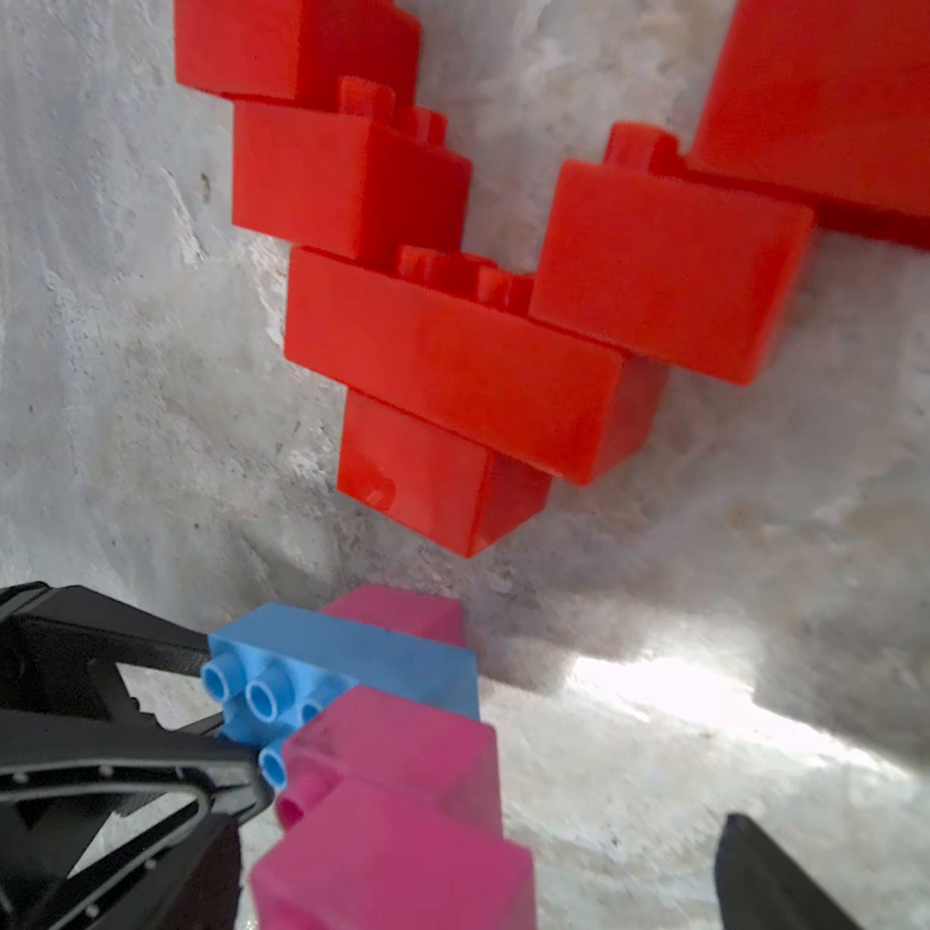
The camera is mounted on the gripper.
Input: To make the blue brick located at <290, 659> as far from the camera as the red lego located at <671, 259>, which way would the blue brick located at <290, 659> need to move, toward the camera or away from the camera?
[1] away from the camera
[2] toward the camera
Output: [2] toward the camera
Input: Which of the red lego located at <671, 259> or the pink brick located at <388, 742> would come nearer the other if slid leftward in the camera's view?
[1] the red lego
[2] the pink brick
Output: [1] the red lego
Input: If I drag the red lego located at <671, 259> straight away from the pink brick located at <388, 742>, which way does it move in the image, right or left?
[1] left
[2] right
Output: [2] right
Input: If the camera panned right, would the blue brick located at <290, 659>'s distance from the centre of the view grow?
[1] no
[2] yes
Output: [2] yes
